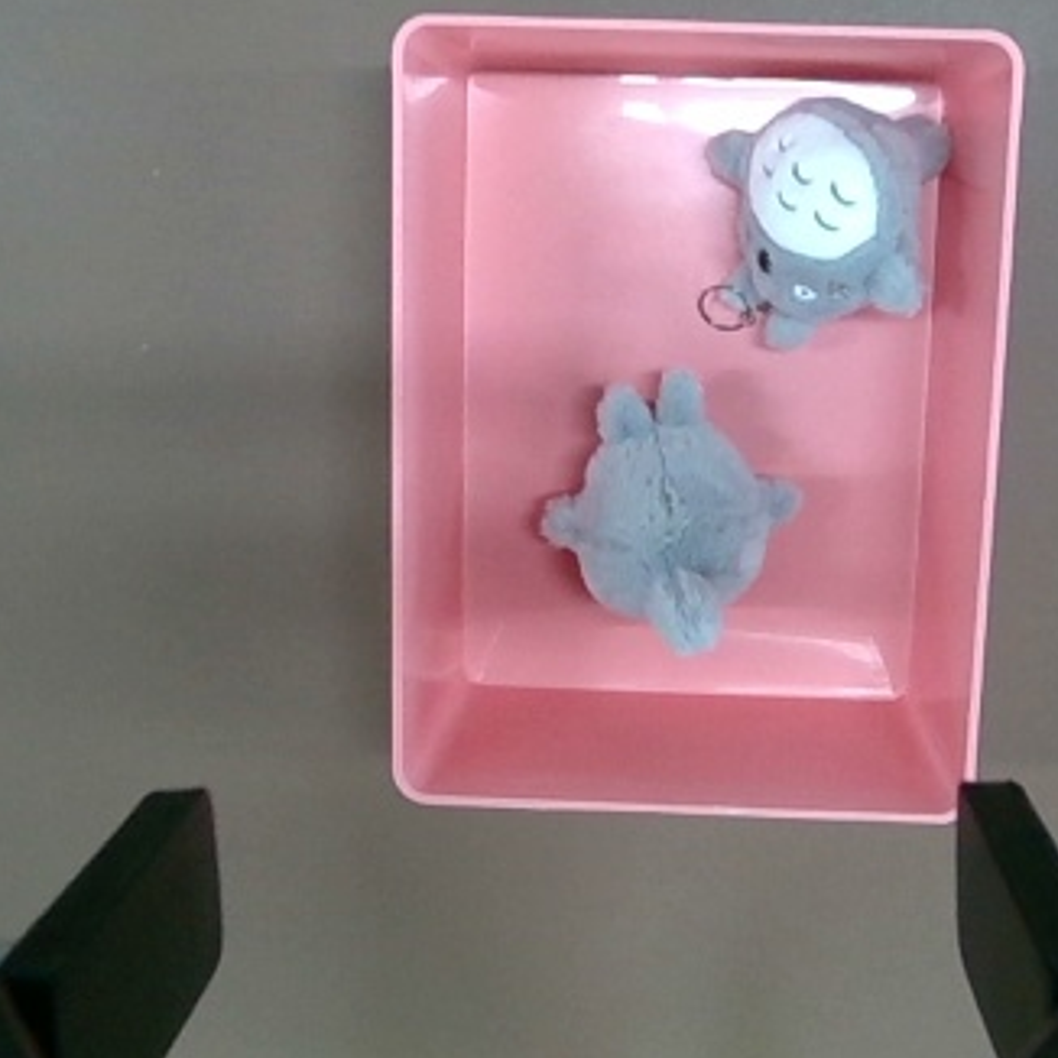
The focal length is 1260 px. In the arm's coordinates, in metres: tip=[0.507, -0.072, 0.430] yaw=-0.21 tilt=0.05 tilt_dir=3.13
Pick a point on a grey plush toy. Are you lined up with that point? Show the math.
Grey plush toy: pixel (666, 524)
Spot straight below the gripper: (679, 361)
Offset right in the picture ≈ -0.005 m
Offset up in the picture ≈ -0.060 m
Picture right, in the arm's axes = (cos(yaw), sin(yaw)) = (cos(-0.21), sin(-0.21)) = (0.978, -0.208)
Picture up, in the arm's axes = (-sin(yaw), cos(yaw)) = (0.208, 0.978)
Move = offset right × picture right + offset up × picture up = -0.005 × (0.978, -0.208) + (-0.060) × (0.208, 0.978) = (-0.017, -0.058) m
Target = tip + move = (0.507, -0.072) + (-0.017, -0.058) = (0.490, -0.130) m
Distance to move = √((-0.017)² + (-0.058)²) = 0.060 m
Lined up (within 0.02 m)? 0.060 ≥ 0.02, so no
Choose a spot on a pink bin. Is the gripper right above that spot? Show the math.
Pink bin: pixel (566, 222)
Spot straight below the gripper: (679, 361)
Offset right in the picture ≈ -0.052 m
Offset up in the picture ≈ 0.067 m
Picture right, in the arm's axes = (cos(yaw), sin(yaw)) = (cos(-0.21), sin(-0.21)) = (0.978, -0.208)
Picture up, in the arm's axes = (-sin(yaw), cos(yaw)) = (0.208, 0.978)
Move = offset right × picture right + offset up × picture up = -0.052 × (0.978, -0.208) + 0.067 × (0.208, 0.978) = (-0.037, 0.076) m
Target = tip + move = (0.507, -0.072) + (-0.037, 0.076) = (0.470, 0.004) m
Distance to move = √((-0.037)² + 0.076²) = 0.085 m
Lined up (within 0.02 m)? 0.085 ≥ 0.02, so no
